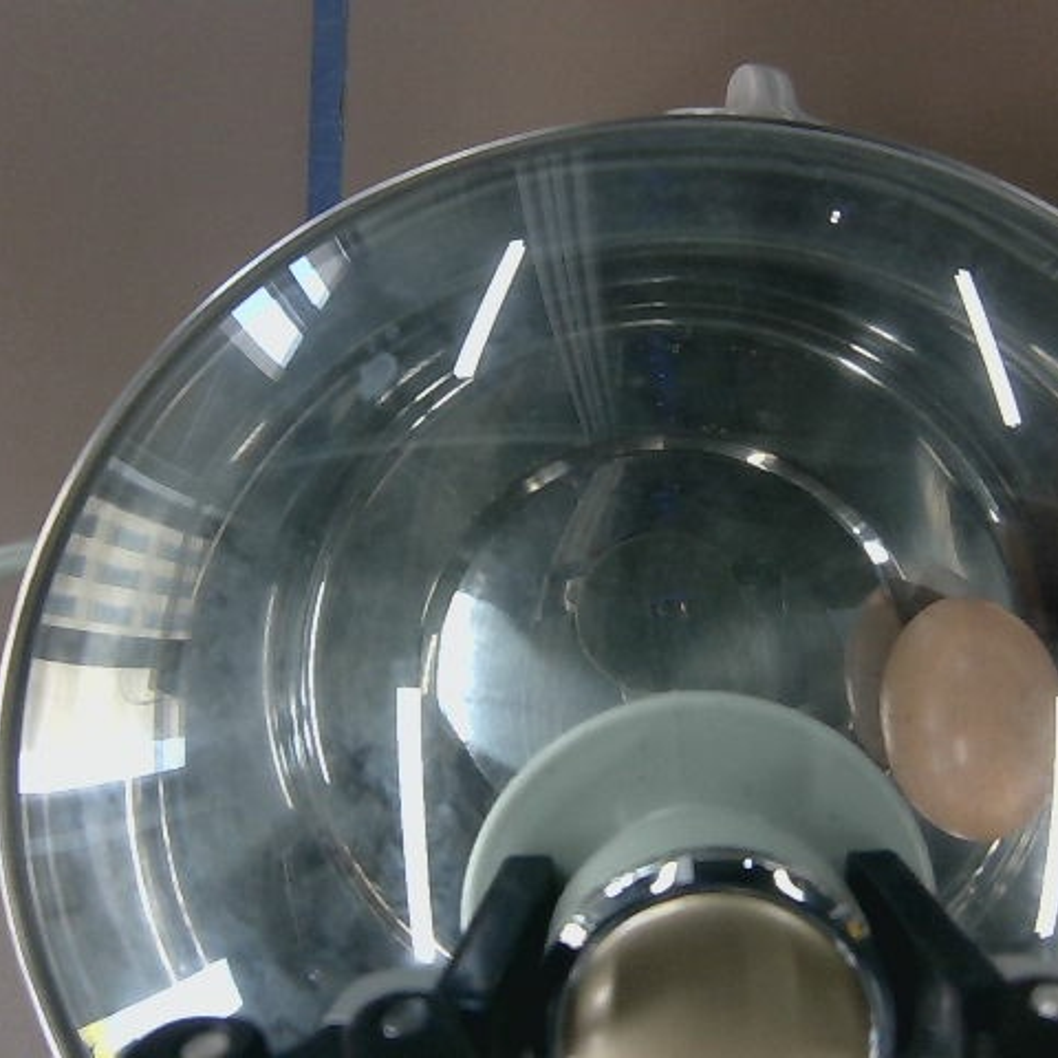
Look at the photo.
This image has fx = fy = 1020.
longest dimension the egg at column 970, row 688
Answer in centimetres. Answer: 5.6 cm
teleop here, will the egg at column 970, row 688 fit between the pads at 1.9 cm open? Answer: Nope
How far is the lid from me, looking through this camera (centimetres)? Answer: 24.1 cm
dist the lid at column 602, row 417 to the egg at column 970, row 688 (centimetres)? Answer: 10.7 cm
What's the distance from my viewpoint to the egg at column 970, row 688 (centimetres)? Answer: 23.6 cm
